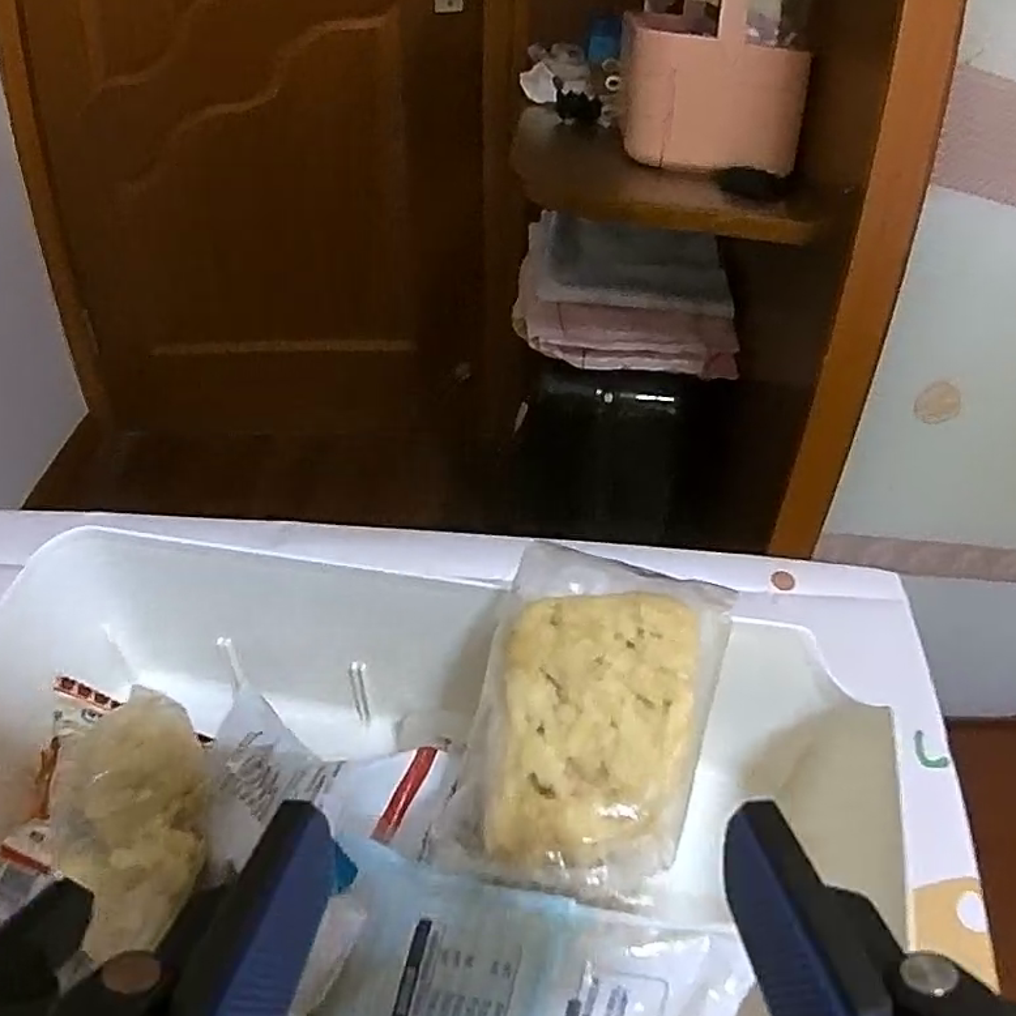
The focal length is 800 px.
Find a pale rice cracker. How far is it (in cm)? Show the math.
Position in the image: (590, 741)
Edge pixels: (549, 888), (629, 567)
Apparent span = √((629 − 549)² + (888 − 567)²) = 331 px
Actual span ≈ 9.7 cm
Distance from the camera = focal length × actual span / apparent span = 800 × 9.7 / 331 = 23.4 cm
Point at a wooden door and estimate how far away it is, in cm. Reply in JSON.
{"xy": [264, 101], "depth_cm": 106.1}
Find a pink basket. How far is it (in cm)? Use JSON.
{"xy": [714, 101], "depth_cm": 64.9}
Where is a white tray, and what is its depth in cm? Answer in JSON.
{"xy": [55, 571], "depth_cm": 27.6}
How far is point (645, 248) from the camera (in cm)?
105.0
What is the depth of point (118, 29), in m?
0.936
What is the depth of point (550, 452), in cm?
108.9
